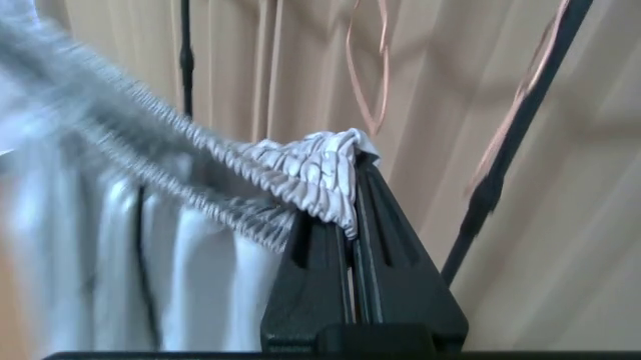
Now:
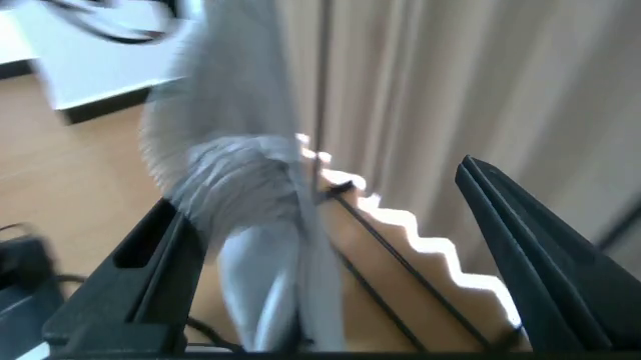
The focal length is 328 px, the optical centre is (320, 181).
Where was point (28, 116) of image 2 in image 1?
out of view
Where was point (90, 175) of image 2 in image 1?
out of view
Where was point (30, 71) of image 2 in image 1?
out of view
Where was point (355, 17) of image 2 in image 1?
[219, 101]
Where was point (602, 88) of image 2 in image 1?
[416, 170]
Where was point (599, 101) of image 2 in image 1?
[416, 180]
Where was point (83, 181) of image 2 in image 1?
out of view
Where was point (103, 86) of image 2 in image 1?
out of view
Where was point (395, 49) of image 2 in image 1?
[256, 133]
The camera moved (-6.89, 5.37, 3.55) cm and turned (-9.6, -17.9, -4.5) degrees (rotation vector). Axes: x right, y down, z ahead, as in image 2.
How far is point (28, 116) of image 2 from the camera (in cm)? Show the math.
Match in image 1: out of view, so can't triangulate
Depth by eye ≈ 167.3 cm
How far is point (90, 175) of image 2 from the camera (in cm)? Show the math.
Match in image 1: out of view, so can't triangulate
Depth by eye ≈ 134.6 cm
